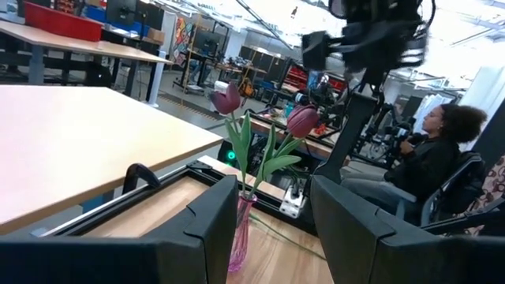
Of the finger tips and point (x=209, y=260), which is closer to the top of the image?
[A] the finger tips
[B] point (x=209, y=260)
[A]

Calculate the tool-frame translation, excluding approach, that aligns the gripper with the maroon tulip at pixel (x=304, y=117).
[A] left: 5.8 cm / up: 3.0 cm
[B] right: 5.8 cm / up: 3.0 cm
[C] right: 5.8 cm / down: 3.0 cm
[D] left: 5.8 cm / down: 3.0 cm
[C]

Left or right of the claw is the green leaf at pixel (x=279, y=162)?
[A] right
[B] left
[A]

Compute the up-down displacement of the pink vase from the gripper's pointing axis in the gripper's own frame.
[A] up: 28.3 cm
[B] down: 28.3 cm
[B]

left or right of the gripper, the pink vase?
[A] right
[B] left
[B]

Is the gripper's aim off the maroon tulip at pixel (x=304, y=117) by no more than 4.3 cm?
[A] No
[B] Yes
[A]

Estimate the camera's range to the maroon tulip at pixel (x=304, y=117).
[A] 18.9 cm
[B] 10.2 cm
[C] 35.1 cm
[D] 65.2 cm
[C]

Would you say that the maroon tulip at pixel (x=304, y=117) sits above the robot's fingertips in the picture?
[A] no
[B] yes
[B]

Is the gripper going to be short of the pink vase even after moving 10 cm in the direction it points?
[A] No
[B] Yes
[B]

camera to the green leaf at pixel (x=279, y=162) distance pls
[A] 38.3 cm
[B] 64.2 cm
[A]

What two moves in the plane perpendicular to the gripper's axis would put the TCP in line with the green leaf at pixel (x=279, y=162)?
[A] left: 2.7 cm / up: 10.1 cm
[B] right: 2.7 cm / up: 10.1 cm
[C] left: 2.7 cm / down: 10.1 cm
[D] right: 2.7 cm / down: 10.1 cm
[D]

